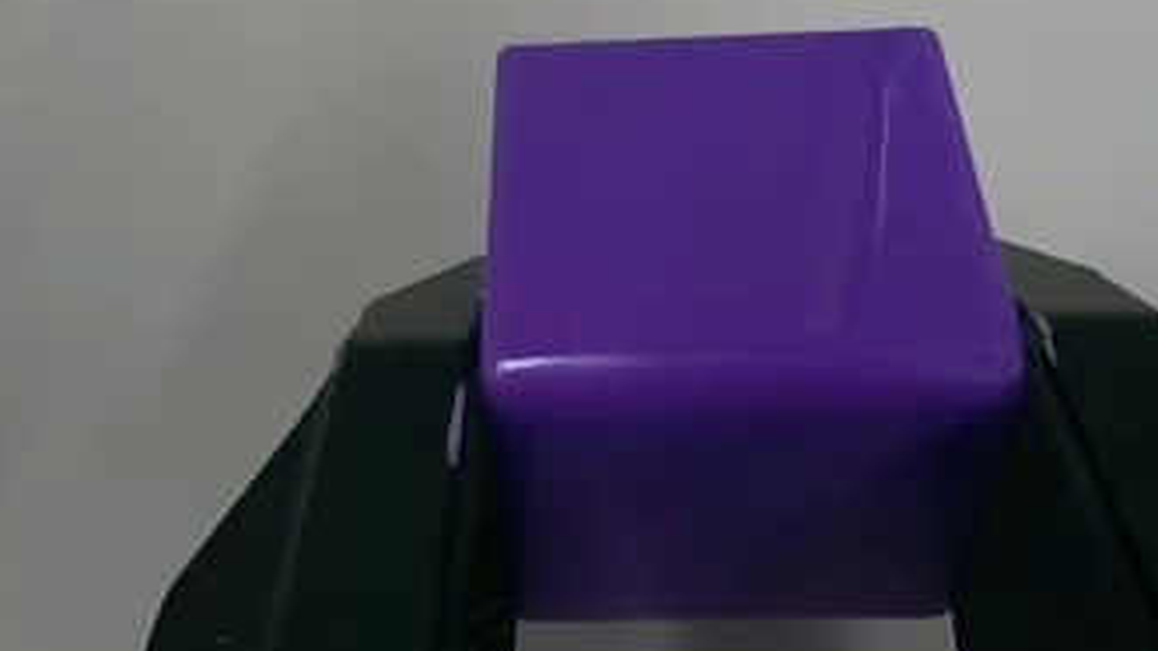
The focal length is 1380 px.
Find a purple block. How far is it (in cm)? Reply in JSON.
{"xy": [746, 306], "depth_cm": 7.3}
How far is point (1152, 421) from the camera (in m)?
0.067
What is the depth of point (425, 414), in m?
0.069
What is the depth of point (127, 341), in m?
0.129
